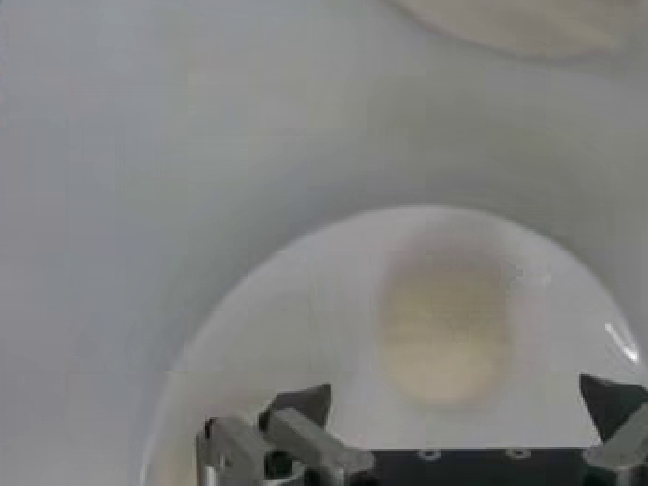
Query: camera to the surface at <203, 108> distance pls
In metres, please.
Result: The camera is 0.36m from the surface at <203, 108>.
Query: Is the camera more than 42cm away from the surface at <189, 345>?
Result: Nope
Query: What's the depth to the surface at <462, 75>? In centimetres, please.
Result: 39cm, roughly.
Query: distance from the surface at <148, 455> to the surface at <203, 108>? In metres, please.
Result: Just about 0.19m.
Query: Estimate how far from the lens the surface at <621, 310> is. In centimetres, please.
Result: Its depth is about 36cm.
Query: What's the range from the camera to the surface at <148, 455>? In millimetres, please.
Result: About 324mm.
